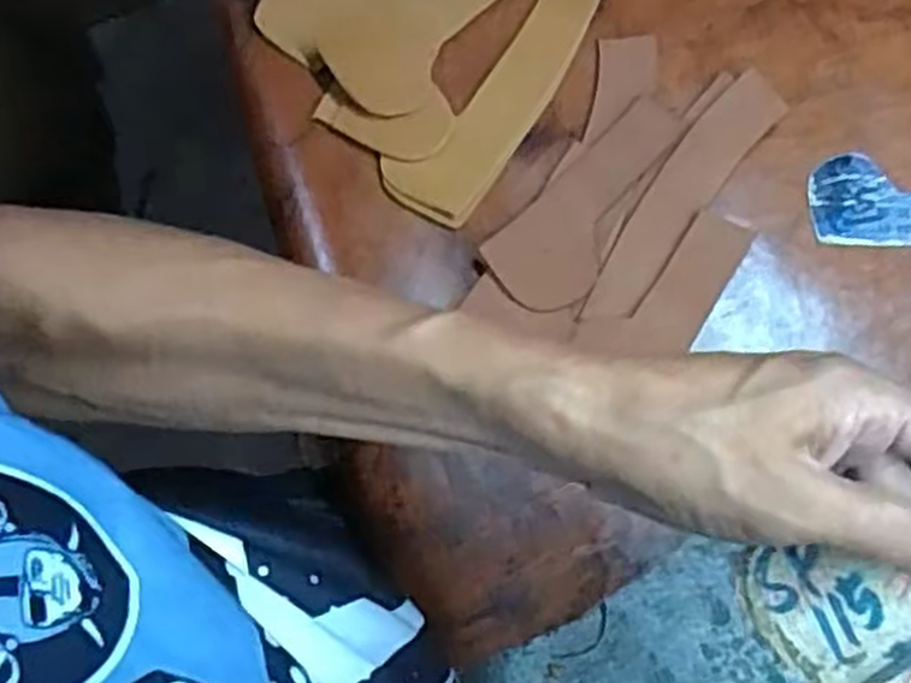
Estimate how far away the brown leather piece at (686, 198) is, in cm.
51.1
